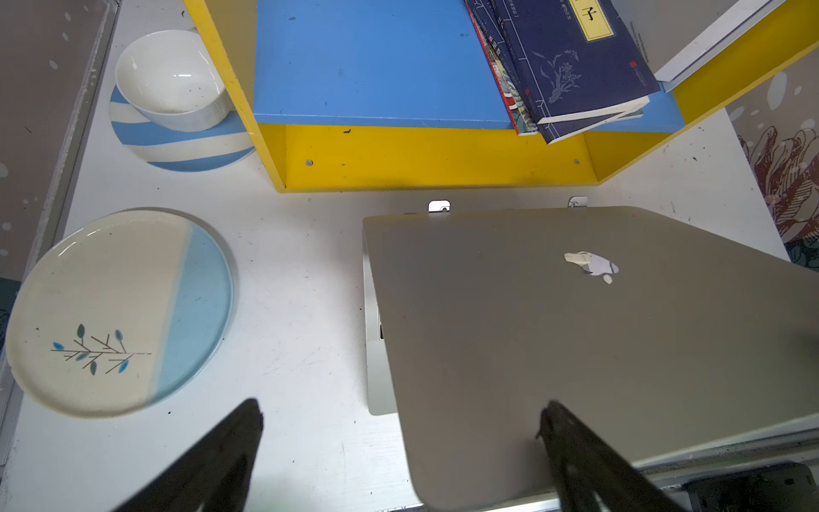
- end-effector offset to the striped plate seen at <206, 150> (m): left: 0.264, up: 0.026, forward: 0.337
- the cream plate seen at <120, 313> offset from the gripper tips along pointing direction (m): 0.190
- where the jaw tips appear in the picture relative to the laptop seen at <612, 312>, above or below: below
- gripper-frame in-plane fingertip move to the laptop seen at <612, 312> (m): right: 0.127, down: 0.023
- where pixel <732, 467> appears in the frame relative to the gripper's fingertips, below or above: below
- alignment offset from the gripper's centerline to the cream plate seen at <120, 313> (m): left: 0.311, down: 0.113
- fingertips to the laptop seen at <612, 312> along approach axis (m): 0.078
